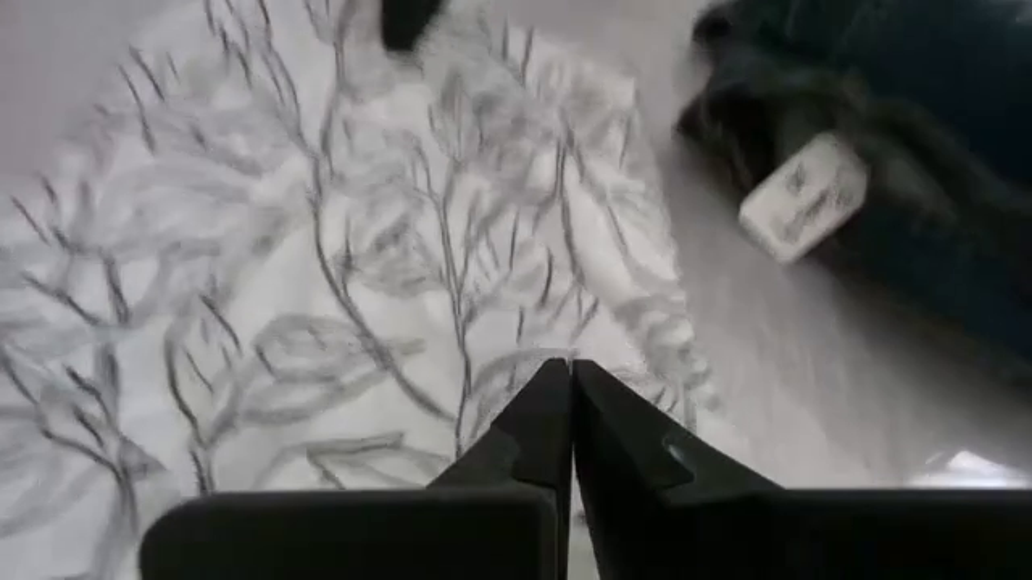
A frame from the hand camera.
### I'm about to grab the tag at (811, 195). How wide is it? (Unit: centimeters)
3.7 centimeters.

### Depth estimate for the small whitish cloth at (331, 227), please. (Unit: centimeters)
21.4 centimeters.

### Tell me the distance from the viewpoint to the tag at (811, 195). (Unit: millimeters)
234 millimeters.

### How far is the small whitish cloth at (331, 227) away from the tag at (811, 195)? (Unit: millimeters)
211 millimeters.

